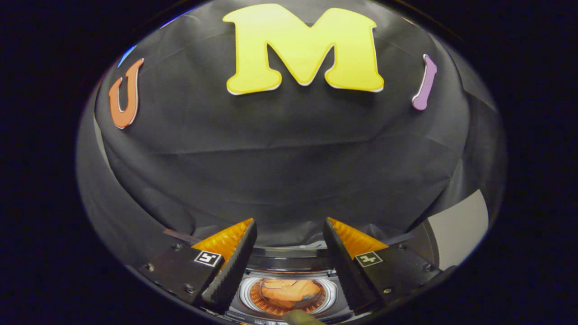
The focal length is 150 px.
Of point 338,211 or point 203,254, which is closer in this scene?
point 203,254

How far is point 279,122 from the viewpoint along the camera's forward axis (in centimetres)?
35.0

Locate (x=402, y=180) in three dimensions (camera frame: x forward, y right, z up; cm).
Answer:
(51.1, 49.0, -8.1)

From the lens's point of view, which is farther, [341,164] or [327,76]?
[341,164]

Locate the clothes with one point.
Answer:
[286, 290]

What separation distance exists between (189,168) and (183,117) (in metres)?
0.232

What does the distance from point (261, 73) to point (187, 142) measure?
12.66 inches

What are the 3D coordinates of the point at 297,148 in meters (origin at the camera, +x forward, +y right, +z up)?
(0.412, 0.013, 0.053)

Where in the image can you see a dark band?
(289, 259)

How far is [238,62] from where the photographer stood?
0.220 m

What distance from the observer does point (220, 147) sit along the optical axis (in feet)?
1.272

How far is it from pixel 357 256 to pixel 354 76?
14.58 inches

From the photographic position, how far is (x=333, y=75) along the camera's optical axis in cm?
25.8

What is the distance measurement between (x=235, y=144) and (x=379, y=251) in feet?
1.349

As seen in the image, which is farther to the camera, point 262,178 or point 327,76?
point 262,178

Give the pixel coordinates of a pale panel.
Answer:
(458, 228)

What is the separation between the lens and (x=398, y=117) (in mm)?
354

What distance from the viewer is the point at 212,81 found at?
0.810ft

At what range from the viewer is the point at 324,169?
481 millimetres

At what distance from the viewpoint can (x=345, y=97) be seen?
30.8 cm

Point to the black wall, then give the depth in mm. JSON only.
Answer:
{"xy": [289, 172], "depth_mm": 476}
